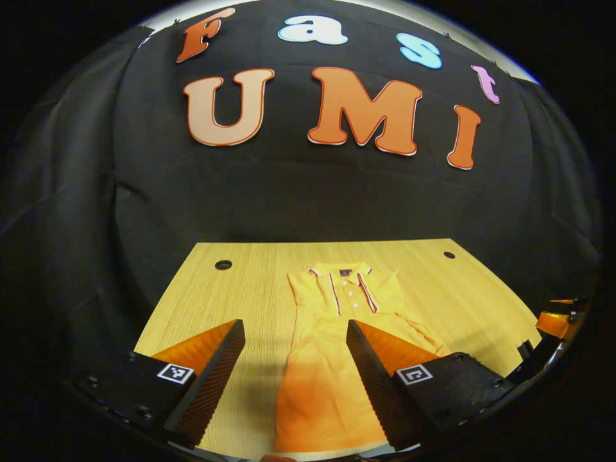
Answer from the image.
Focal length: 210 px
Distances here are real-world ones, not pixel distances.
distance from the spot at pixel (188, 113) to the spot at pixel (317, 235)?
Approx. 66.8 cm.
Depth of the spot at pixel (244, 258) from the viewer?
Approx. 65.2 cm.
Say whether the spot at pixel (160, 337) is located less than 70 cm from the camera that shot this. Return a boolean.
True
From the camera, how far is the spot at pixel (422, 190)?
Approx. 70.6 cm.
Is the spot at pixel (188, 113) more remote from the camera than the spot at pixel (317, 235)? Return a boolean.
False
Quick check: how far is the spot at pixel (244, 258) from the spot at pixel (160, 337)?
Approx. 39.6 cm.
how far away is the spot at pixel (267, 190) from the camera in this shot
Approx. 64.0 cm.
